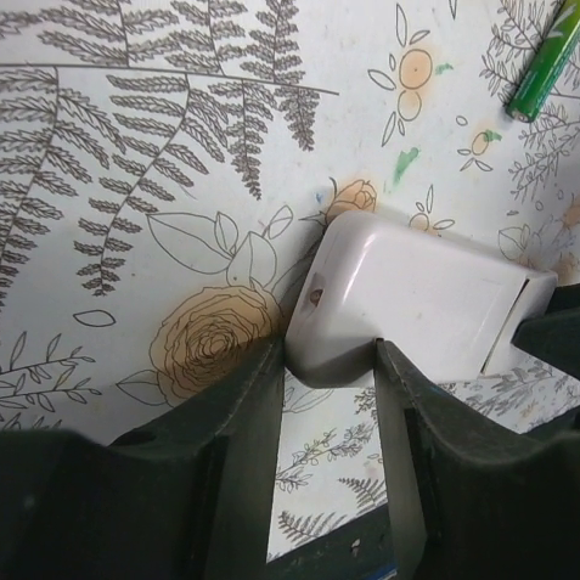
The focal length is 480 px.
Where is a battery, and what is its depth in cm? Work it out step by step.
Location: (572, 21)
Edges: (539, 49), (566, 64)
Apparent size = √((566 - 539)² + (64 - 49)²) = 31 px
Real size ≈ 1.0 cm
Depth = focal length × real size / apparent size = 480 × 1.0 / 31 = 15.5 cm
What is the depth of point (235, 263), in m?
0.130
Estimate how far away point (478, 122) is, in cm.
16.2
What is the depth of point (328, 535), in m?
0.225
